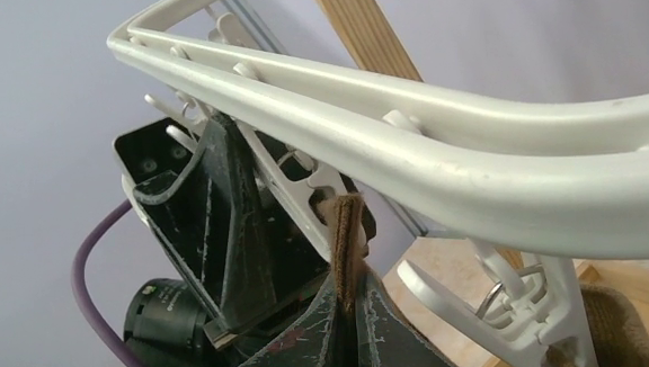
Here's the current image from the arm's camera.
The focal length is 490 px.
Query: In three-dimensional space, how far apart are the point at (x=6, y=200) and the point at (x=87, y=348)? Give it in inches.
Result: 11.3 in
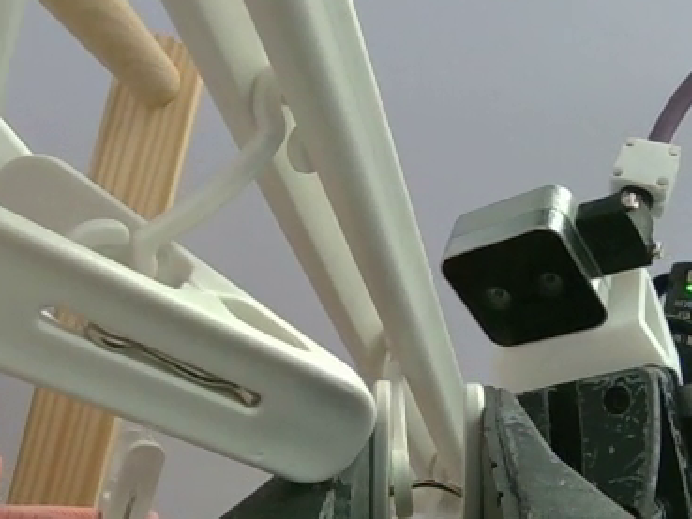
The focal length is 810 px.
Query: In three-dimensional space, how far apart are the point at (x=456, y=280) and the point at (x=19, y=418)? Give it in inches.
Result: 18.3 in
